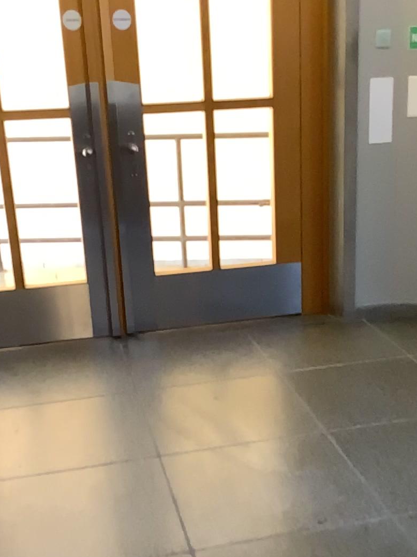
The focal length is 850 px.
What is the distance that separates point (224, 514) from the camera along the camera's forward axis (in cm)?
287

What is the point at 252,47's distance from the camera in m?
4.47

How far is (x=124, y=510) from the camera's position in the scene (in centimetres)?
292

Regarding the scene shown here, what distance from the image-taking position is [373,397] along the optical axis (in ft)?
12.2

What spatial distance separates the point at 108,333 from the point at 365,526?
2.23 m

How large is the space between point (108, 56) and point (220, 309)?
1.47 meters

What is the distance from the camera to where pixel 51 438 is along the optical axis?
350cm

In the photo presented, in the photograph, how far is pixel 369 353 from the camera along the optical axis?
13.9ft

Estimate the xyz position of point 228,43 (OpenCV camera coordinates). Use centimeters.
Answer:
(11, -120, 444)

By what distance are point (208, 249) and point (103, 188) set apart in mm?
656

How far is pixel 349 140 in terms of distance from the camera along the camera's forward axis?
15.1ft

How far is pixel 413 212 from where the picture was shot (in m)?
4.67

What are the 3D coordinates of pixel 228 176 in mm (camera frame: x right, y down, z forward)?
(110, -545, 4612)

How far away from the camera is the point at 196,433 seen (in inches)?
137

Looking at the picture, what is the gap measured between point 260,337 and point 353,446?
132 cm

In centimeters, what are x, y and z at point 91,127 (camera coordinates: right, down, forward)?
(-59, -76, 440)
